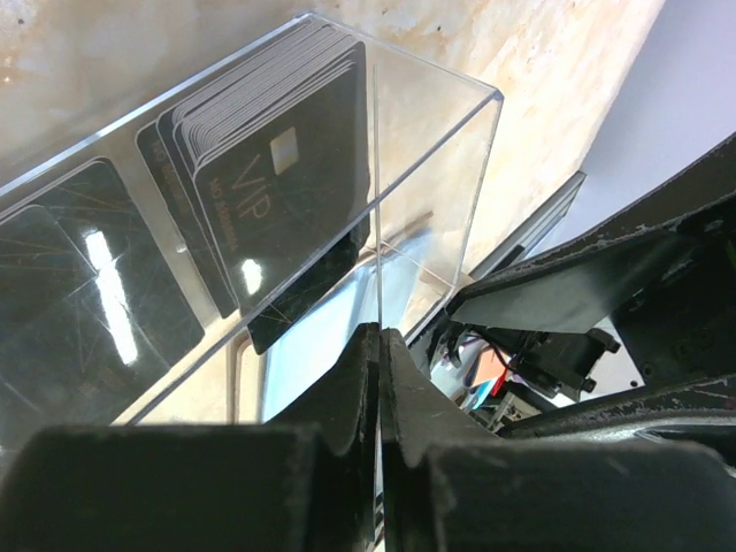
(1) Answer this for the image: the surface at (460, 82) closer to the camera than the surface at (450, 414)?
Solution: no
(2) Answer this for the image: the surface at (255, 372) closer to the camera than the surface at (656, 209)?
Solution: no
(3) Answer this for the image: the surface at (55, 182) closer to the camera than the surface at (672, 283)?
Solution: yes
